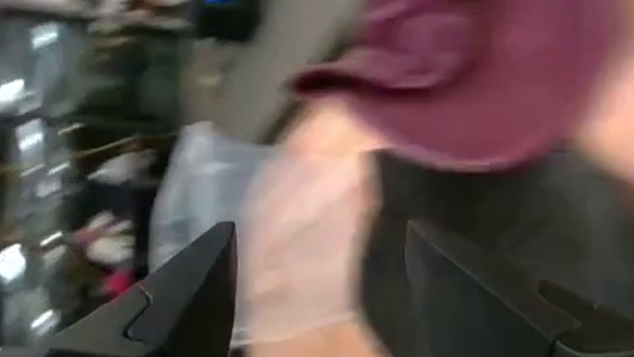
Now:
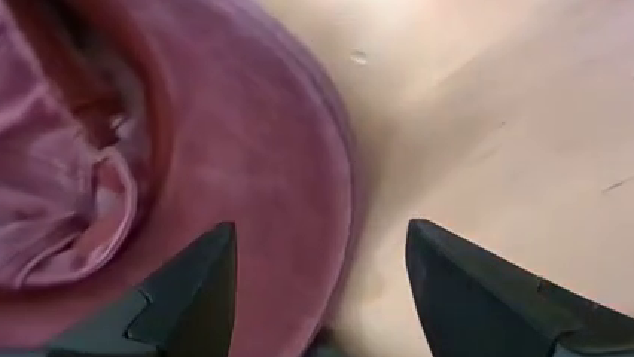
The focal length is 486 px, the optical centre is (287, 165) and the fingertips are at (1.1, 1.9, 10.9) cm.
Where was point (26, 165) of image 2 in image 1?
[398, 38]
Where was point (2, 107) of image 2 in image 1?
[393, 0]
